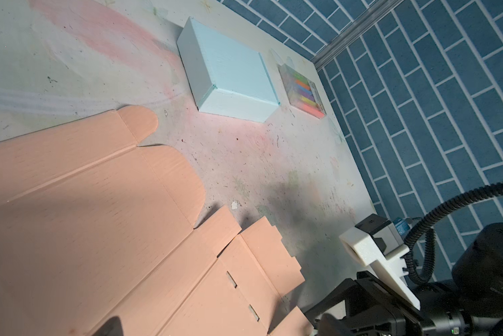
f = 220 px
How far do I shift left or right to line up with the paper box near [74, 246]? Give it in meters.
The arm's lateral step to align the jaws with the paper box near [74, 246] is 0.110 m left.

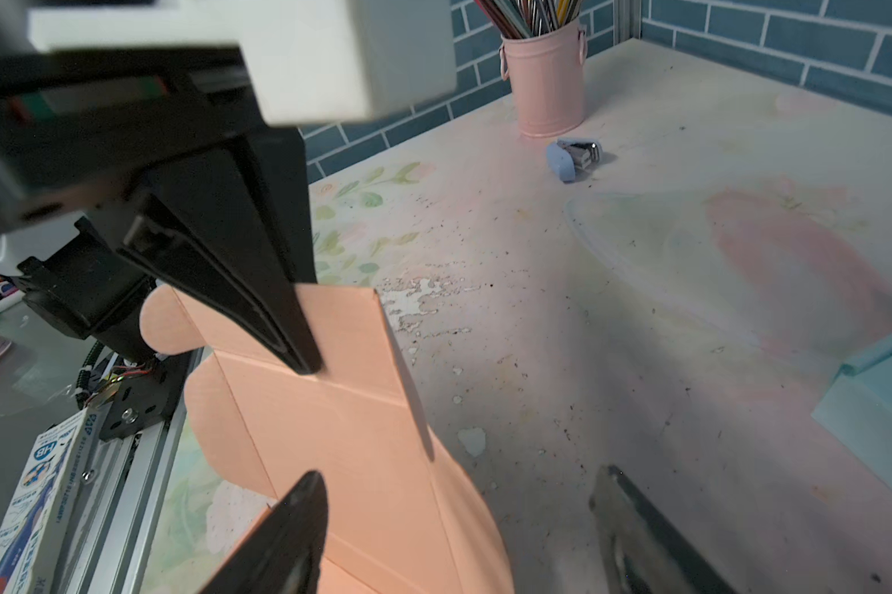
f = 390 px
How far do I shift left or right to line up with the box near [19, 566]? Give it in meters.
The arm's lateral step to align the jaws with the box near [19, 566] is 0.321 m left.

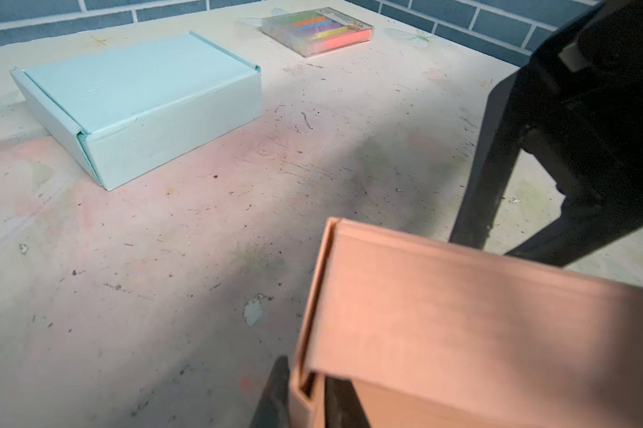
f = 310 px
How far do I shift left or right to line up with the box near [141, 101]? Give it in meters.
The arm's lateral step to align the jaws with the box near [141, 101] is 0.115 m left.

